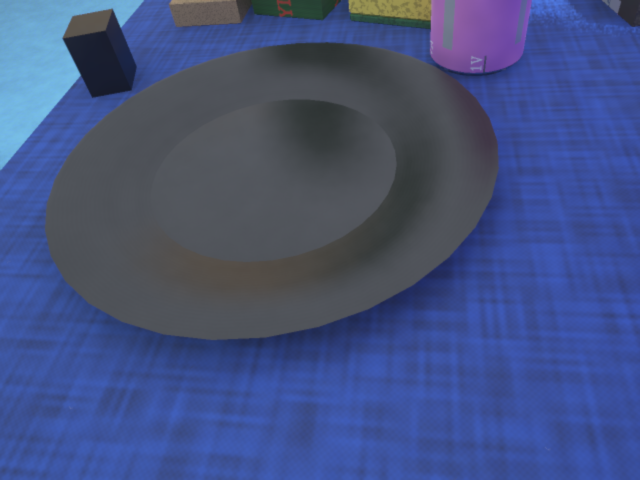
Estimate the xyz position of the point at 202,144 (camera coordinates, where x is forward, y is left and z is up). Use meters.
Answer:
(0.345, 0.078, 0.064)

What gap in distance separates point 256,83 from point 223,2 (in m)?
0.13

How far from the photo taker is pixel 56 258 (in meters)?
0.27

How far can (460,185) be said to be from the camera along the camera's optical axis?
10.69 inches

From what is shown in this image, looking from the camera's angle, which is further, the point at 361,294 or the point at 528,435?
the point at 361,294

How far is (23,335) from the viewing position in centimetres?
25.9

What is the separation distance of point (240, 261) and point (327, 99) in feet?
0.50

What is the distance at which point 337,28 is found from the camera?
17.51 inches

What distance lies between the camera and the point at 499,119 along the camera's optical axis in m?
0.33

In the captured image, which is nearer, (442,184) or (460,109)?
(442,184)

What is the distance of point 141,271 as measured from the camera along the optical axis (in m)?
0.26

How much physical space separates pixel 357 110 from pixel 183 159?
0.12 metres

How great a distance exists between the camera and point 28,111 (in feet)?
6.59

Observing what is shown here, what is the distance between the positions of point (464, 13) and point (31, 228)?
0.995ft

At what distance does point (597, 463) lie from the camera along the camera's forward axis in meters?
0.19

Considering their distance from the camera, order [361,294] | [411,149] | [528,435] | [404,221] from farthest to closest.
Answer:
[411,149]
[404,221]
[361,294]
[528,435]

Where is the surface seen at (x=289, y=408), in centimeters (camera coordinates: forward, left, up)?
(21.5, 1.3, -7.0)

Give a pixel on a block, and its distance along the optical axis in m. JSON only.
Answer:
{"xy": [100, 52], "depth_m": 0.391}
